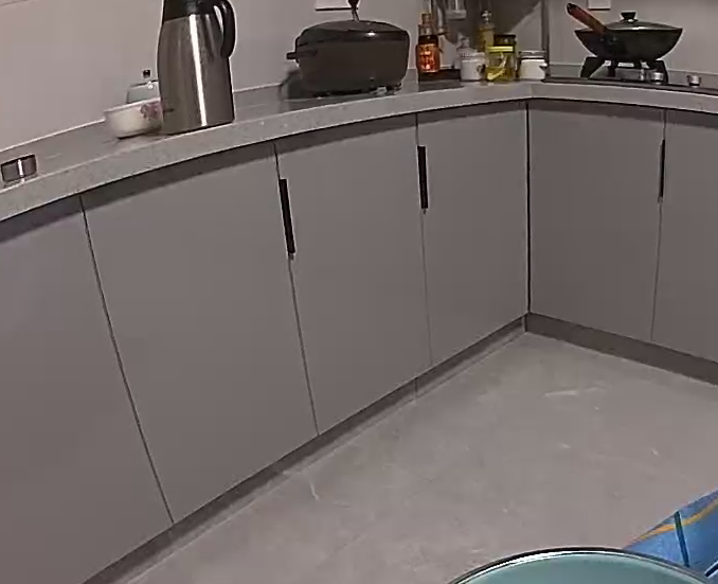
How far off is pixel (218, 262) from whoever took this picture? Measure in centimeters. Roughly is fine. About 118 cm.
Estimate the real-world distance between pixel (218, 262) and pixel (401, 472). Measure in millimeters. About 620 mm.
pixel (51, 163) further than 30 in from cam Yes.
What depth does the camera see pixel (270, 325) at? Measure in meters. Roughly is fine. About 1.30 m.
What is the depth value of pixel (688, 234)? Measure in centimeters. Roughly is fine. About 151 cm.
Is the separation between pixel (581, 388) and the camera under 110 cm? No.
